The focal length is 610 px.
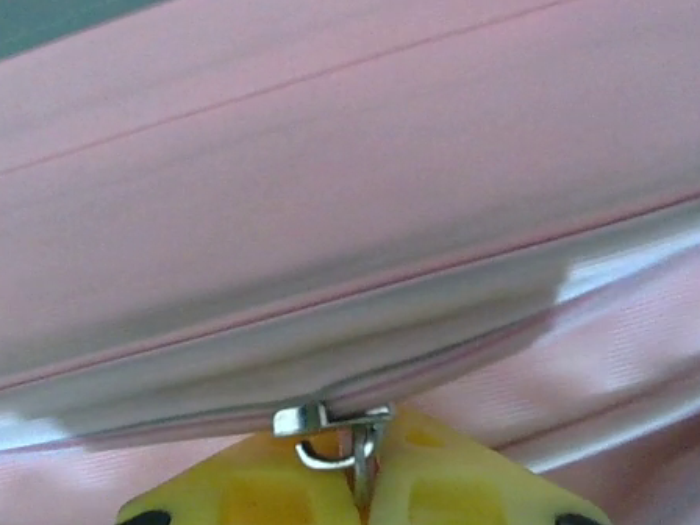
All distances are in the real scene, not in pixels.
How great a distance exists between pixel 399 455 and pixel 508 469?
0.013m

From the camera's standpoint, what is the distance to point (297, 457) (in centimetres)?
7.8

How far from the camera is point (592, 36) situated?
10.1 centimetres

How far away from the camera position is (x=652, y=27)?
102 millimetres

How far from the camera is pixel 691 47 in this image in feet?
0.338

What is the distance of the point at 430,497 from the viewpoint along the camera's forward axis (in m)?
0.073

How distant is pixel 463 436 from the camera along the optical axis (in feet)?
0.275

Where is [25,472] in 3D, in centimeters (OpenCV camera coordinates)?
(-6.0, 3.9, 11.6)

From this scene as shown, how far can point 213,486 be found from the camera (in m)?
0.071

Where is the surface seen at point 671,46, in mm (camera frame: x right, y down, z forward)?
(56, -38, 103)

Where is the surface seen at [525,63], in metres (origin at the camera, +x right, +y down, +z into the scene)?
(0.028, -0.031, 0.094)

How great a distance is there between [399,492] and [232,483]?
0.76 inches

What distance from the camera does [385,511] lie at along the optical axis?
2.59 inches

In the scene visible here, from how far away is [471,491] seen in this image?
0.073 metres
